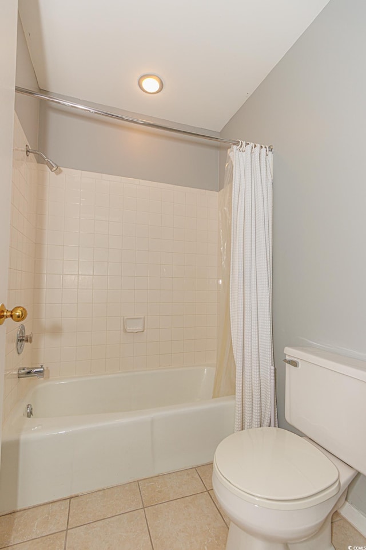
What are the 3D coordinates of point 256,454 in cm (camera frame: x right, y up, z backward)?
(28, -68, -102)

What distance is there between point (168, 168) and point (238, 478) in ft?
7.03

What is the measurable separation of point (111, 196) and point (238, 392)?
1.65 metres

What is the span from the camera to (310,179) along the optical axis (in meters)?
1.42

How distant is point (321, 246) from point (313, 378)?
632mm

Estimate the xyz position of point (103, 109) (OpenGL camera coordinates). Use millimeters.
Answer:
(-637, 1318, -2156)

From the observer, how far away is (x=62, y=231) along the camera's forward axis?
1.97 metres

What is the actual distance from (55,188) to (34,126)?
0.41m

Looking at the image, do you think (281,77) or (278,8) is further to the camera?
(281,77)

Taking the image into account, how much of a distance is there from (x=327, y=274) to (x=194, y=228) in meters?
1.27

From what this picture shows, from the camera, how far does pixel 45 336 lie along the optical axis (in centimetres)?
192

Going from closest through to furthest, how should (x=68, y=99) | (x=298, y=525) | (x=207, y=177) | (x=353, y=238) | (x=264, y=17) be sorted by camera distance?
(x=298, y=525) < (x=353, y=238) < (x=264, y=17) < (x=68, y=99) < (x=207, y=177)

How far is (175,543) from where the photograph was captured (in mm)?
1103

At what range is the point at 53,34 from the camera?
1527 millimetres

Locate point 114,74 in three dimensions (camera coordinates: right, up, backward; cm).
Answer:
(-46, 134, -181)

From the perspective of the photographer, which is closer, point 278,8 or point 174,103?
point 278,8

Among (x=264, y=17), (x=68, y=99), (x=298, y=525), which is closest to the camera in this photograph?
(x=298, y=525)

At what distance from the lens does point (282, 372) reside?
1579 mm

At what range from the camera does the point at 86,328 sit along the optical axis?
6.62ft

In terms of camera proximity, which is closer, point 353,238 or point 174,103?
point 353,238

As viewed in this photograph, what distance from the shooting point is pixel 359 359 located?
1.13 metres

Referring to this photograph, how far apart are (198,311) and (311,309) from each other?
109 centimetres

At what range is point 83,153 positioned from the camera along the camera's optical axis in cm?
206
